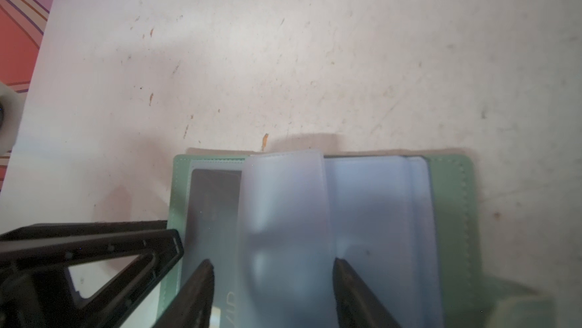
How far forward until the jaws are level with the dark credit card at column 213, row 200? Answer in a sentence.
Depth-wise, along the approach, the dark credit card at column 213, row 200 lies in front of the fingers by 1.8 in.
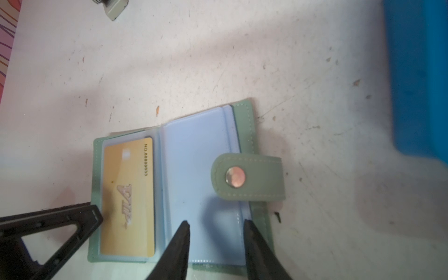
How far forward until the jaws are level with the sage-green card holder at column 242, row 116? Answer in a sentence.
Depth-wise, along the approach, the sage-green card holder at column 242, row 116 lies in front of the fingers by 1.6 in.
